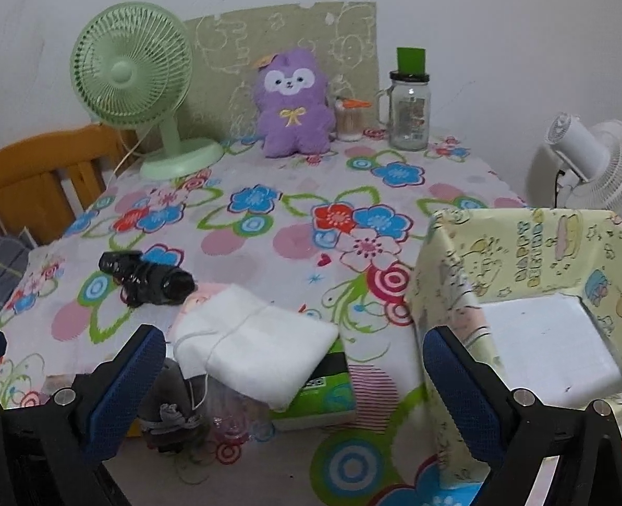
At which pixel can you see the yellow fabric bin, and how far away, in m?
[552,256], 0.209 m

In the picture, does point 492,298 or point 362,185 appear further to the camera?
point 362,185

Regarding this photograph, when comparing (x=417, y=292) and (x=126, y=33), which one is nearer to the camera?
(x=417, y=292)

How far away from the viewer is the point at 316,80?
1.718ft

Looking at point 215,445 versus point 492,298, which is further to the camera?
point 492,298

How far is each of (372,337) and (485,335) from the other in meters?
0.130

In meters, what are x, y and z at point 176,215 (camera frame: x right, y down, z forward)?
(-0.187, -0.051, 0.418)

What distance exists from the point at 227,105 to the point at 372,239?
0.474 metres

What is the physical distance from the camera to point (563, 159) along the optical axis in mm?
540

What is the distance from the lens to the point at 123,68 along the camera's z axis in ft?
1.155

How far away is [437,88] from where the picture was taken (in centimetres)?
59.5

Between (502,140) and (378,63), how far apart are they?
366mm

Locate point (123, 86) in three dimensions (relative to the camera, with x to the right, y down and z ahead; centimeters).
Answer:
(-27.9, -24.8, 37.3)

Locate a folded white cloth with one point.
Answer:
[260, 350]

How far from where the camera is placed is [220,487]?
0.155 metres

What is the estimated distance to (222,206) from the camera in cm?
42.4

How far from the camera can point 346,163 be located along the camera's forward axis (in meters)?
0.506

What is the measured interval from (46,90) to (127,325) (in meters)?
0.741

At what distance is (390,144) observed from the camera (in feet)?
1.836
